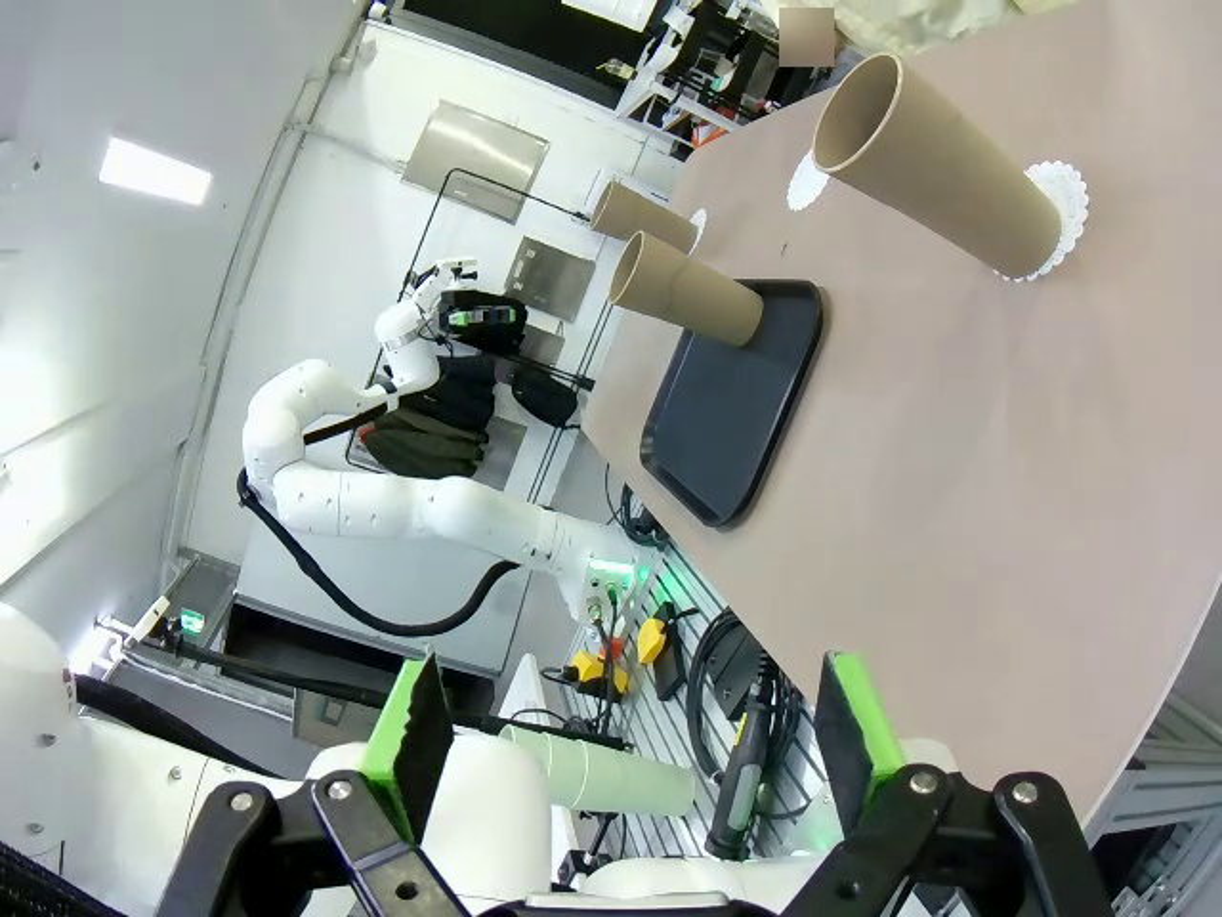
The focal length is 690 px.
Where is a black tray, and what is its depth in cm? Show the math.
Position in the image: (737, 402)
Edges: (683, 503), (776, 280)
Size in pixels = √((776 - 683)² + (503 - 280)²) = 242 px
Physical size ≈ 26.8 cm
Distance = focal length × physical size / size in pixels = 690 × 26.8 / 242 = 76.4 cm
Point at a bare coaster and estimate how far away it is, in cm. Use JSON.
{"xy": [806, 188], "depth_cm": 73.5}
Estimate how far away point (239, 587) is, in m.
4.412
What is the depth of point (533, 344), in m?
4.539
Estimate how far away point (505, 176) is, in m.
4.181
